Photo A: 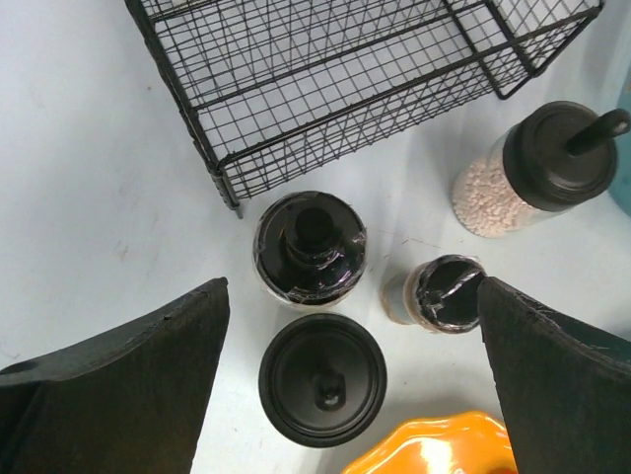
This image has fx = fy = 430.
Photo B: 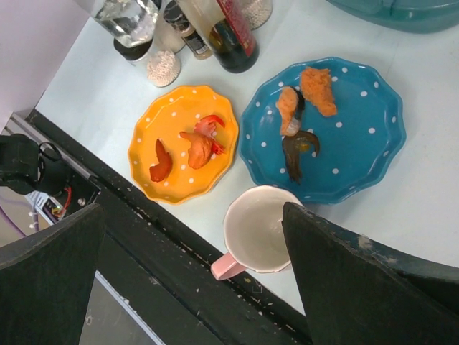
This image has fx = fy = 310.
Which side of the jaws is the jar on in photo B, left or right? Left.
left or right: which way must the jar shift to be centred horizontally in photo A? Left.
